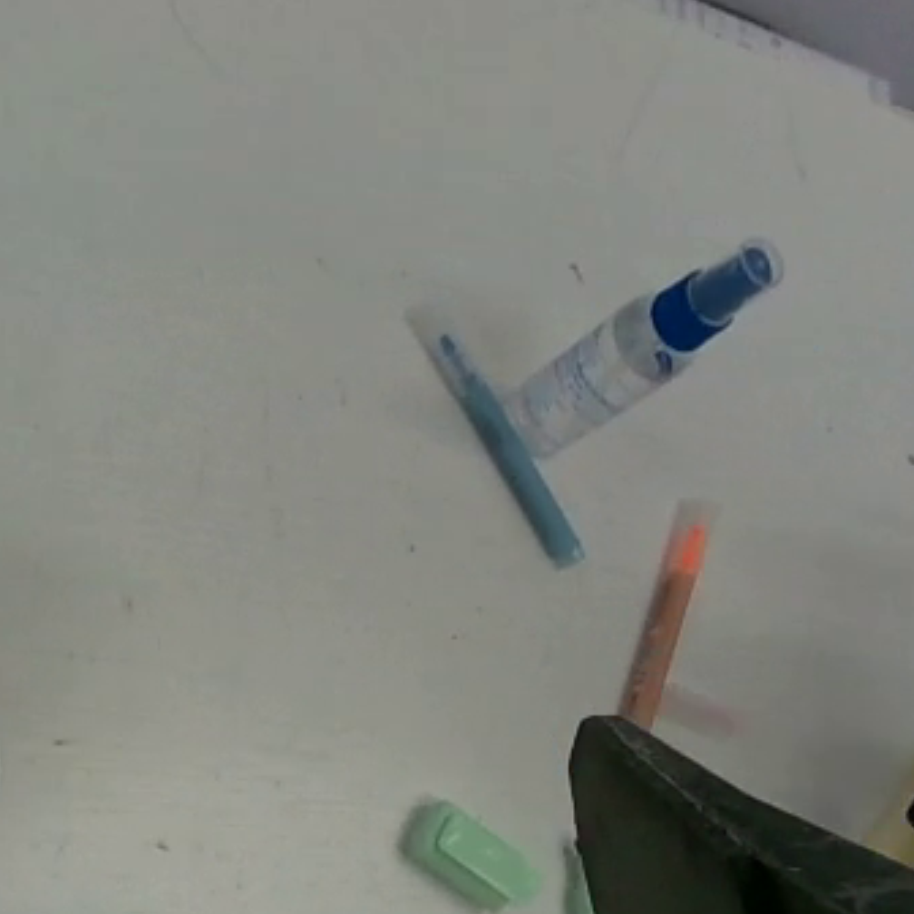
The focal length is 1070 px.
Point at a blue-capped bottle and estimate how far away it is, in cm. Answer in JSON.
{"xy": [635, 365], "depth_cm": 37.2}
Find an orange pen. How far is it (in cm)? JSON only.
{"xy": [662, 618], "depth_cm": 44.0}
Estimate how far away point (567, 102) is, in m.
0.501
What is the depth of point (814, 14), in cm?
58.0
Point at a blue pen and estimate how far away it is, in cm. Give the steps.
Pixel: (507, 447)
Endpoints: (441, 338), (574, 563)
Span in pixels = √((574 - 441)² + (563 - 338)²) = 261 px
Actual span ≈ 10.6 cm
Depth = focal length × actual span / span in pixels = 1070 × 10.6 / 261 = 43.5 cm
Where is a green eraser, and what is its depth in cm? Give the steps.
Pixel: (469, 858)
Endpoints: (410, 816), (528, 899)
Span in pixels = √((528 - 410)² + (899 - 816)²) = 144 px
Actual span ≈ 5.0 cm
Depth = focal length × actual span / span in pixels = 1070 × 5.0 / 144 = 37.2 cm
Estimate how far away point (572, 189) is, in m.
0.488
